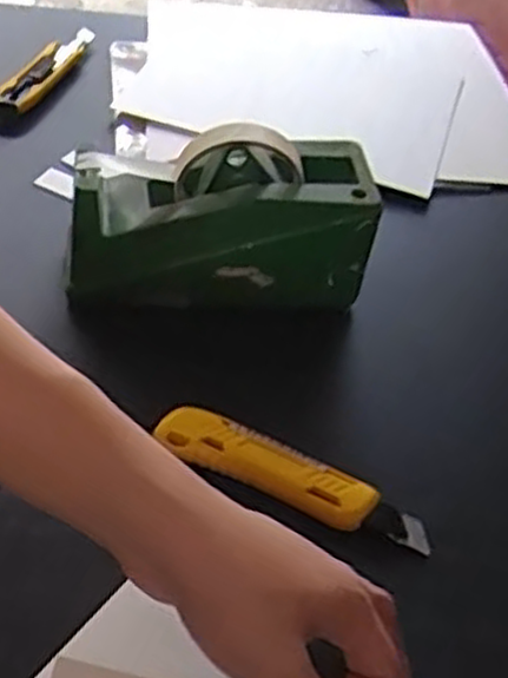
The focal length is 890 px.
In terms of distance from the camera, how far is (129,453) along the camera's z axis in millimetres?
334

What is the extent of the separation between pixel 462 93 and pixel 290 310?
390 millimetres

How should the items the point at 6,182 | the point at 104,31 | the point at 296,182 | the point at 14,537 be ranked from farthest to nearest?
the point at 104,31 → the point at 6,182 → the point at 296,182 → the point at 14,537

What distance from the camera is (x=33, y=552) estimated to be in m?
0.464

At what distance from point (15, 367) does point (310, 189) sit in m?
0.296

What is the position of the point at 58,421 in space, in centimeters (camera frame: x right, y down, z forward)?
(-7.4, 3.1, 32.8)

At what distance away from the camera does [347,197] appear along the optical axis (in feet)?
1.895

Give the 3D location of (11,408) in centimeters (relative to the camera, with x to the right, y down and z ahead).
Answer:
(-9.1, 2.6, 32.5)

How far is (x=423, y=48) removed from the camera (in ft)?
2.941

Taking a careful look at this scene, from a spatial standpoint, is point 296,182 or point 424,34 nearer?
point 296,182

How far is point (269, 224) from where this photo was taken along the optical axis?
22.64 inches

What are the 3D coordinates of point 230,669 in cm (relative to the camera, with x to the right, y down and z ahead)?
(-1.0, 12.7, 35.0)

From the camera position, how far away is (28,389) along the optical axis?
1.075 feet

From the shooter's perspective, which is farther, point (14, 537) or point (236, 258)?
point (236, 258)

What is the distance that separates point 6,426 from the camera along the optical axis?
1.068 feet

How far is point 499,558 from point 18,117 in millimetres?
514

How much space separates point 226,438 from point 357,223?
171 millimetres

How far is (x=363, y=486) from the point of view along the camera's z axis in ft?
1.681

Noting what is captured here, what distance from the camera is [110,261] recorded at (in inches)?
22.69

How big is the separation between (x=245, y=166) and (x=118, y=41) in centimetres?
33.7

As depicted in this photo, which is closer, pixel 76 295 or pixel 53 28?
pixel 76 295

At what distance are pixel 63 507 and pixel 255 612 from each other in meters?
0.083

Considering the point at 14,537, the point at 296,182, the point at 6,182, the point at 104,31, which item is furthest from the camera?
the point at 104,31
